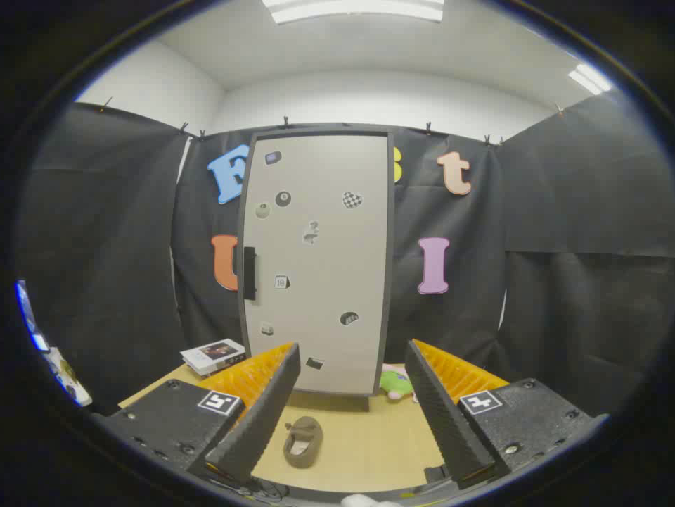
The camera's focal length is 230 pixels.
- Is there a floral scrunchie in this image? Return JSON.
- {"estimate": false}
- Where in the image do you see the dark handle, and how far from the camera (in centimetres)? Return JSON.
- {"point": [249, 273], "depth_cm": 56.6}
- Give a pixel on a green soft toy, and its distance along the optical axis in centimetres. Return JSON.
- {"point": [396, 384], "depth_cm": 63.0}
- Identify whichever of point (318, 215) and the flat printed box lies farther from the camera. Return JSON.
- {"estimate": "flat printed box"}
